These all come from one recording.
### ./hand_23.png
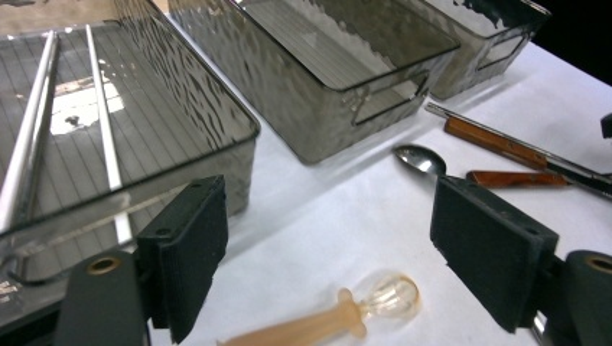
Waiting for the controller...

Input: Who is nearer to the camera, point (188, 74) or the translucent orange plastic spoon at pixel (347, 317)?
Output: translucent orange plastic spoon at pixel (347, 317)
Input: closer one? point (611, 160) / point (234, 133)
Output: point (234, 133)
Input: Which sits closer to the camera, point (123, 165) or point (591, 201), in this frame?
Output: point (123, 165)
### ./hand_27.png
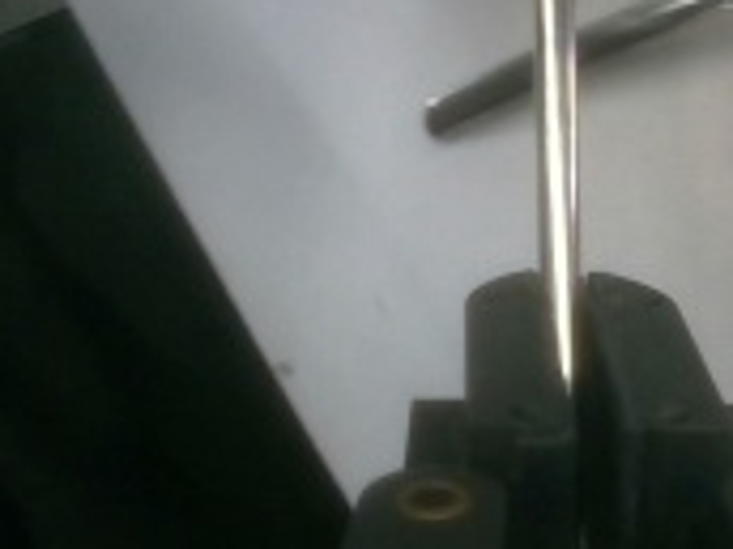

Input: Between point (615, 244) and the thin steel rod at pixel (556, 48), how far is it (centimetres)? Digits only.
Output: 6.6
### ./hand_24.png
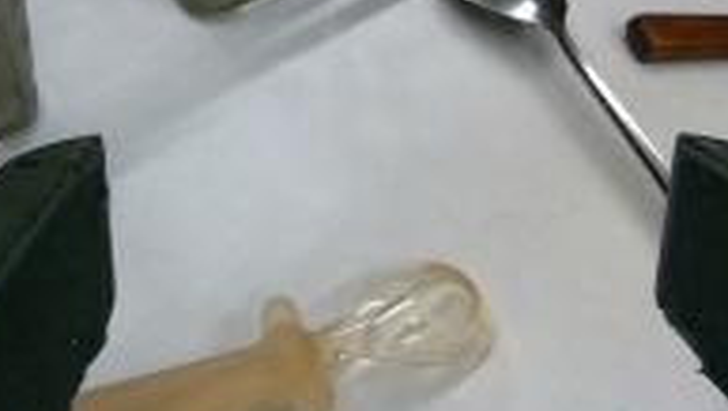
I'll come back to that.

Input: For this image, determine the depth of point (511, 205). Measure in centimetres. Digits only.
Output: 23.0
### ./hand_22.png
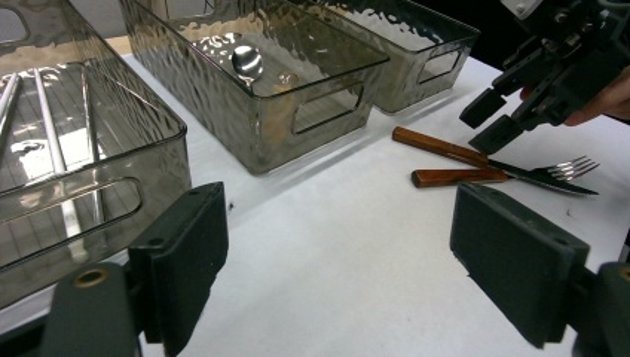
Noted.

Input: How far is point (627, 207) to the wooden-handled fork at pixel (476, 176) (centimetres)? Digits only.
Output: 16.3
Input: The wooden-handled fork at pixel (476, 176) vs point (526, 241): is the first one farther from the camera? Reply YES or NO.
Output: YES
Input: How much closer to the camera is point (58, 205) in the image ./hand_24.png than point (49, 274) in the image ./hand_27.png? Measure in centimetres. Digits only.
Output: 18.7
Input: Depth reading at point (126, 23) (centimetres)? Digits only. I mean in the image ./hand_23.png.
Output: 29.6
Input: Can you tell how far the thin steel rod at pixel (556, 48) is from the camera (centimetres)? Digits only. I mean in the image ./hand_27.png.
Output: 9.8
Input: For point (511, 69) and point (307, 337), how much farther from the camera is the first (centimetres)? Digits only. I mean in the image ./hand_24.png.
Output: 7.8
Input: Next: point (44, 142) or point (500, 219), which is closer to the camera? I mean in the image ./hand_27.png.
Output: point (500, 219)
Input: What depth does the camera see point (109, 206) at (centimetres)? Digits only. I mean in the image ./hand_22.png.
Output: 22.6
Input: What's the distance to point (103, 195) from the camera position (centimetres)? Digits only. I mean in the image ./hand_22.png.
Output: 23.3
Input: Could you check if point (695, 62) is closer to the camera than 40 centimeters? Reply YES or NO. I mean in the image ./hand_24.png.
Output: YES
